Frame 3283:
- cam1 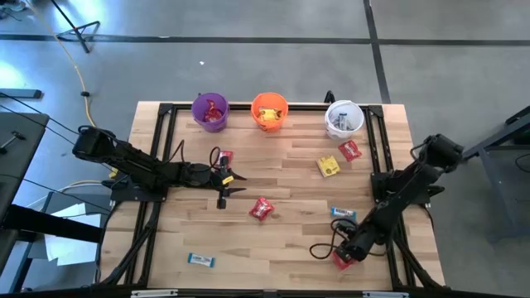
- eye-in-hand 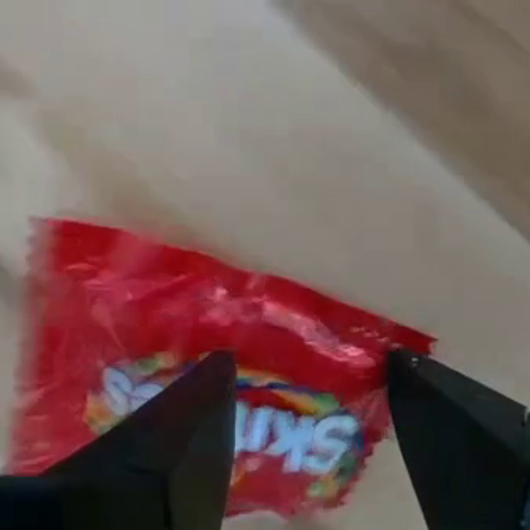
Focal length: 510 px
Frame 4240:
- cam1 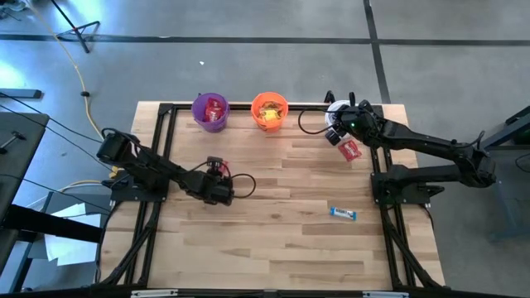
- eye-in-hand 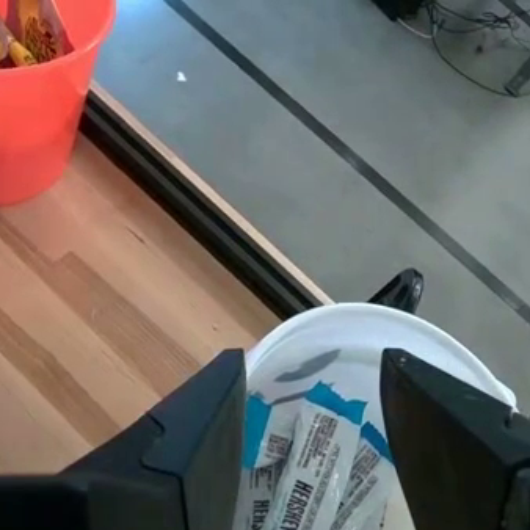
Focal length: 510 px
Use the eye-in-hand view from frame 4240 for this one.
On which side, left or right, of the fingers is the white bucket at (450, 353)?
right
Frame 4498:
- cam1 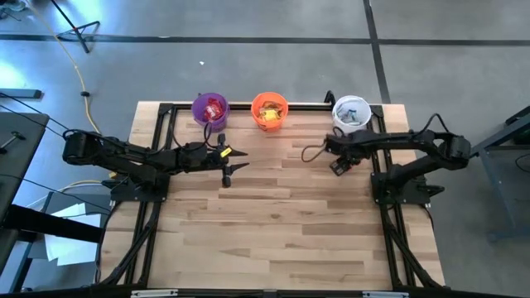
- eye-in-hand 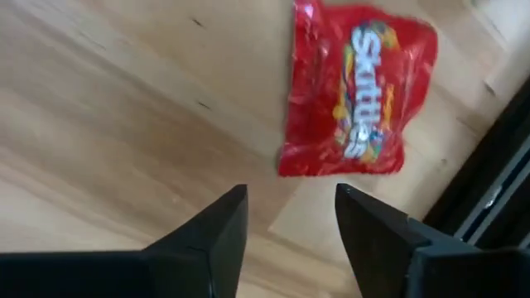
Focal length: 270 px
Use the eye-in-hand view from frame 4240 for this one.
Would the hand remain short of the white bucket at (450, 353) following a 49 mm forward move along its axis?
yep
